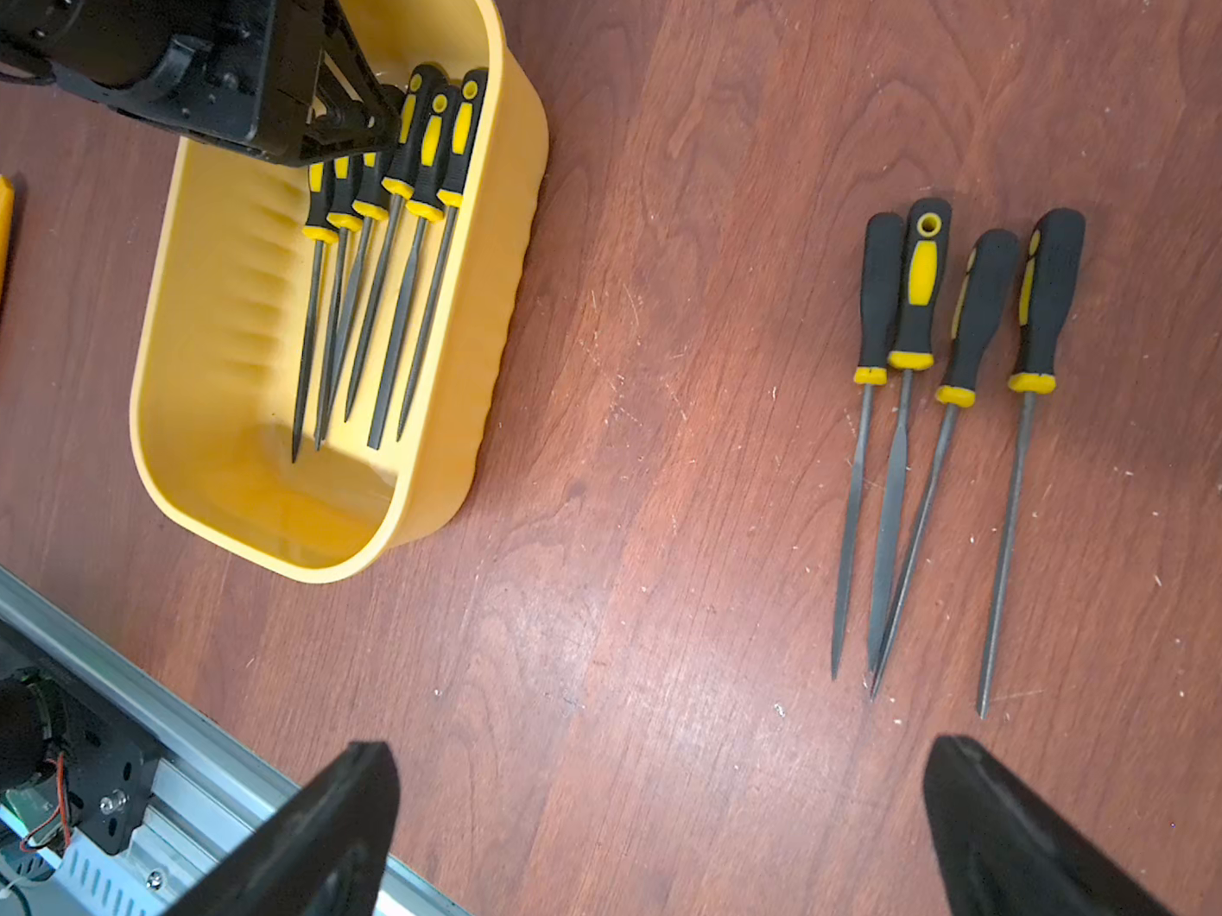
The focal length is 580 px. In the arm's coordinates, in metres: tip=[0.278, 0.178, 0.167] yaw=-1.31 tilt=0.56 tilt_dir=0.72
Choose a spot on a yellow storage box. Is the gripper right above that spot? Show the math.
Yellow storage box: at (221, 314)
Spot straight below the gripper: (769, 587)
Gap right in the image ≈ -0.275 m
Gap up in the image ≈ 0.120 m
Image right, in the arm's axes = (cos(yaw), sin(yaw)) = (cos(-1.31), sin(-1.31)) = (0.258, -0.966)
Image up, in the arm's axes = (-sin(yaw), cos(yaw)) = (0.966, 0.258)
Move = gap right × image right + gap up × image up = -0.275 × (0.258, -0.966) + 0.120 × (0.966, 0.258) = (0.045, 0.297) m
Goal = tip + move = (0.278, 0.178) + (0.045, 0.297) = (0.323, 0.475) m
Length of the move = √(0.045² + 0.297²) = 0.300 m
Lined up (within 0.02 m)? 0.300 ≥ 0.02, so no
